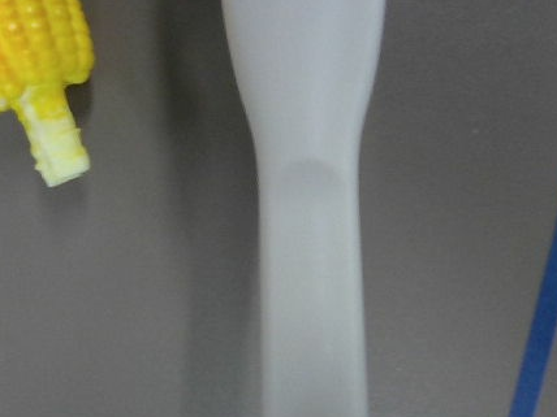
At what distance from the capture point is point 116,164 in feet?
0.775

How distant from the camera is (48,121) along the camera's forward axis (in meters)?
0.201

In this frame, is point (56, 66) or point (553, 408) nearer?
point (56, 66)

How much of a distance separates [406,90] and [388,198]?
4.2cm

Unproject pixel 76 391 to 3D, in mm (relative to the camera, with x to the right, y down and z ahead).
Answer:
(-86, 78, 258)

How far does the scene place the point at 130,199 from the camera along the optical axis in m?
0.239

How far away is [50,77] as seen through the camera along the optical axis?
0.636 ft

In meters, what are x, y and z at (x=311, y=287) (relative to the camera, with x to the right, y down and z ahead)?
(0.007, 0.017, 0.132)

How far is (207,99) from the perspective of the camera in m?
0.230

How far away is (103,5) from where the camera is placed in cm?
22.3

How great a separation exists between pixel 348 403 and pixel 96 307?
0.147 metres

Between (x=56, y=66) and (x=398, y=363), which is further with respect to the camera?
(x=398, y=363)

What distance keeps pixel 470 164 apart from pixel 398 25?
0.197 ft

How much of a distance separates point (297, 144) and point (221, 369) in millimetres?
150

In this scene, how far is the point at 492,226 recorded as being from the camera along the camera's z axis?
0.239m

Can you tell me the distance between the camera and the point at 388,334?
0.250 metres

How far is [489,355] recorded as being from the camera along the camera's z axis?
0.251 m

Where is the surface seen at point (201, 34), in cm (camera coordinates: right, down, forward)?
(-2.9, -6.6, 22.4)

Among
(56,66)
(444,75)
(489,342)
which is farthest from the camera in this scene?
(489,342)

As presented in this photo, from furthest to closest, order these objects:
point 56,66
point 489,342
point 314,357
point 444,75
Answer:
point 489,342, point 444,75, point 56,66, point 314,357

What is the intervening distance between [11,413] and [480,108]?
233 mm

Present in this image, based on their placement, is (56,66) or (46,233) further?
(46,233)

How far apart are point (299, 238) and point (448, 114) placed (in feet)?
0.399
